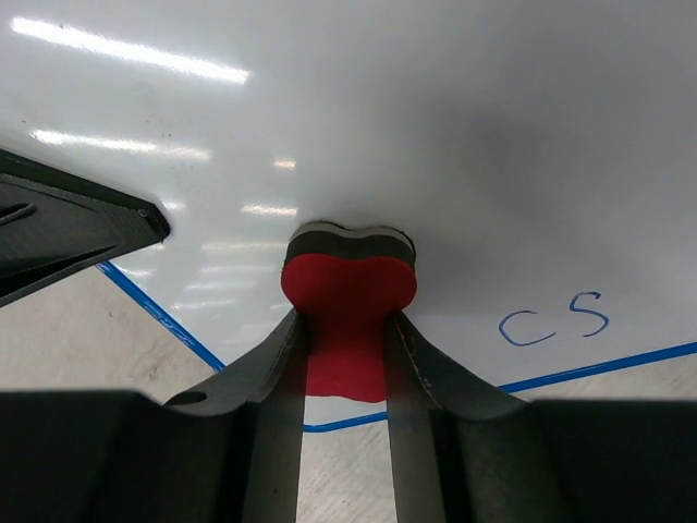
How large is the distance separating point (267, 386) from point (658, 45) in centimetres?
11.3

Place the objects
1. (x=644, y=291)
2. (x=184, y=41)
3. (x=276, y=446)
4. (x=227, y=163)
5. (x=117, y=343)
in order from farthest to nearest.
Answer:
(x=117, y=343), (x=644, y=291), (x=227, y=163), (x=184, y=41), (x=276, y=446)

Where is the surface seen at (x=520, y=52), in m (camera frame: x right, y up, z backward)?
(0.039, 0.050, -0.098)

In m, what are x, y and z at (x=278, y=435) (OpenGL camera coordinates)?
(-0.013, -0.031, -0.079)

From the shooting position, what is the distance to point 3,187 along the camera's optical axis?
0.394 feet

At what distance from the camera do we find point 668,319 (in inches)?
6.06

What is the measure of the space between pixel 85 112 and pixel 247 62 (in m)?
0.05

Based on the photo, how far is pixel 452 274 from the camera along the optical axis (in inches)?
5.72

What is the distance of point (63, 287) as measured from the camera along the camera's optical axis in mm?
297

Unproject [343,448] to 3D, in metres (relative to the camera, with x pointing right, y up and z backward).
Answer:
(-0.003, -0.103, -0.240)

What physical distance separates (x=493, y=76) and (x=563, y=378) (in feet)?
0.44

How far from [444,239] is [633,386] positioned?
130mm

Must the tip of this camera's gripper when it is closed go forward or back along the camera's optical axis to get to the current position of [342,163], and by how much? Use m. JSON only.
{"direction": "back", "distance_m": 0.028}

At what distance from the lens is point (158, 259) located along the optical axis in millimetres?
147

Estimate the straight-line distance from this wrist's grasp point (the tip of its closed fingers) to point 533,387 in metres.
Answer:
0.10

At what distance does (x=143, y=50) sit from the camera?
0.10 metres

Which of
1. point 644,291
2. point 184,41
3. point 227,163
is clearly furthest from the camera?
point 644,291

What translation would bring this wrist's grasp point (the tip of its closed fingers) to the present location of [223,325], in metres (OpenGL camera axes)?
(-0.048, -0.005, -0.018)

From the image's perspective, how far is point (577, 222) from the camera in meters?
0.13

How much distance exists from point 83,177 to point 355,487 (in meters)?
0.21

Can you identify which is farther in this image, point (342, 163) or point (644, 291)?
point (644, 291)

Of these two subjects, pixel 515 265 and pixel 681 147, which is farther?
pixel 515 265

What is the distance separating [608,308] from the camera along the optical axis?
0.15 metres

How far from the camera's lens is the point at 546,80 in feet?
0.33

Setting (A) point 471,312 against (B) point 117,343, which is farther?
(B) point 117,343

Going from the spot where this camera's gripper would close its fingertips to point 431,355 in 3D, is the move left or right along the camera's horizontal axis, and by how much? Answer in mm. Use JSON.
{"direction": "right", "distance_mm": 20}

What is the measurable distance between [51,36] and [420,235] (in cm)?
11.0
